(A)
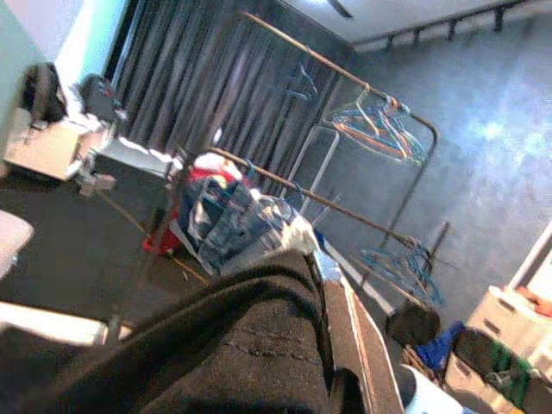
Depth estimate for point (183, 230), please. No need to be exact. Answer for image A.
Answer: 100 centimetres.
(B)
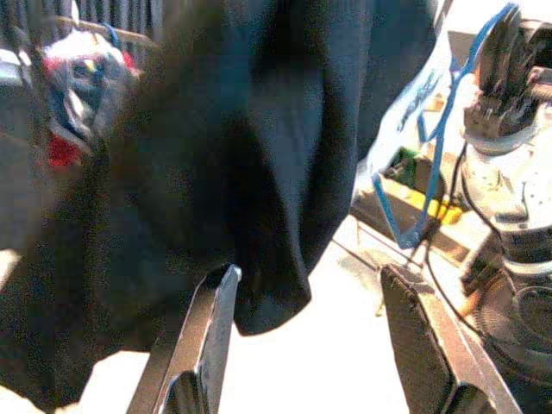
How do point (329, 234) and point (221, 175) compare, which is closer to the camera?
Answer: Point (221, 175).
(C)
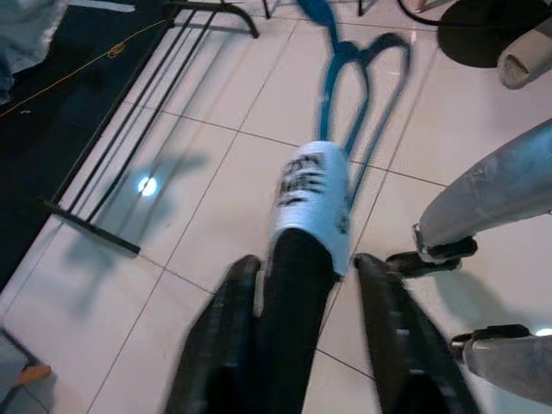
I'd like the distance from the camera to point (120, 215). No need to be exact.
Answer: 122 centimetres.
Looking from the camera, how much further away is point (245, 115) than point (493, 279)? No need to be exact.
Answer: 41 centimetres.
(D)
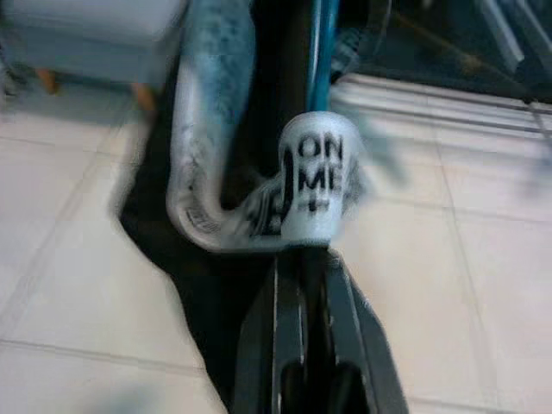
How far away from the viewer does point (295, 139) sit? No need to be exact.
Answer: 9 centimetres.
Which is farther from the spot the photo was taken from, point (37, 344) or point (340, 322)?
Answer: Point (37, 344).
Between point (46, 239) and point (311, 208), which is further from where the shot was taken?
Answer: Point (46, 239).
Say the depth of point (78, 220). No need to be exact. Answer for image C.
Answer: 110 centimetres.
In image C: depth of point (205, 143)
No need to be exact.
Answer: 124 centimetres.
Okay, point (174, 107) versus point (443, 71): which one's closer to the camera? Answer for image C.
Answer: Point (443, 71).
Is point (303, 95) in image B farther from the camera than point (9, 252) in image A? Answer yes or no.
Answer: No.
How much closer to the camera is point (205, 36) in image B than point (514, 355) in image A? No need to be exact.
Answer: 103 centimetres.
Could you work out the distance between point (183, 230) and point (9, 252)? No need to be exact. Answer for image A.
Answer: 55 centimetres.
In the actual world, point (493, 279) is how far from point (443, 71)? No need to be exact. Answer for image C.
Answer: 65 centimetres.
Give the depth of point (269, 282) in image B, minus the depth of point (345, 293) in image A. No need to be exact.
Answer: 4 centimetres.
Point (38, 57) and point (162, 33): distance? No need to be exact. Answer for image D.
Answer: 33 centimetres.
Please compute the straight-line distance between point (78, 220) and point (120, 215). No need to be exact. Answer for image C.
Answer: 14 centimetres.
